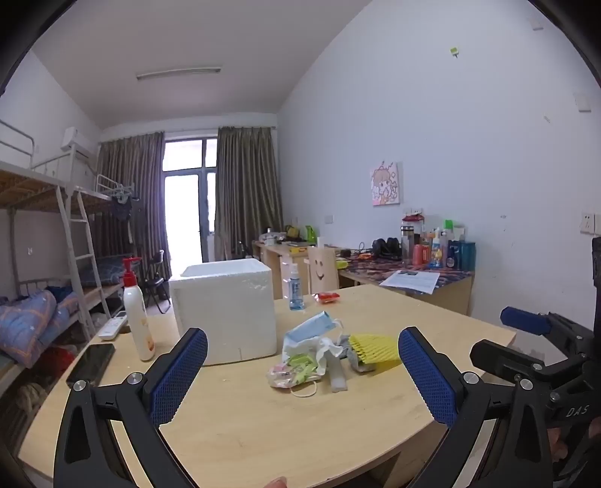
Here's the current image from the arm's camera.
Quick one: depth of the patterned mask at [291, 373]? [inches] 12.0 in
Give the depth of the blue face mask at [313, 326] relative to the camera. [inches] 16.1 in
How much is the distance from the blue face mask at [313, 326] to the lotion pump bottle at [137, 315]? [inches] 13.1 in
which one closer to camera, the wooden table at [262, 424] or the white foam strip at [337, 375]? the wooden table
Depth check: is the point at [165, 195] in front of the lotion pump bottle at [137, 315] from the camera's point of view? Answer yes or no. no
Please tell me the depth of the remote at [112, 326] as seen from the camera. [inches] 17.1 in
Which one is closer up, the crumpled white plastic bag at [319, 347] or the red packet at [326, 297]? the crumpled white plastic bag
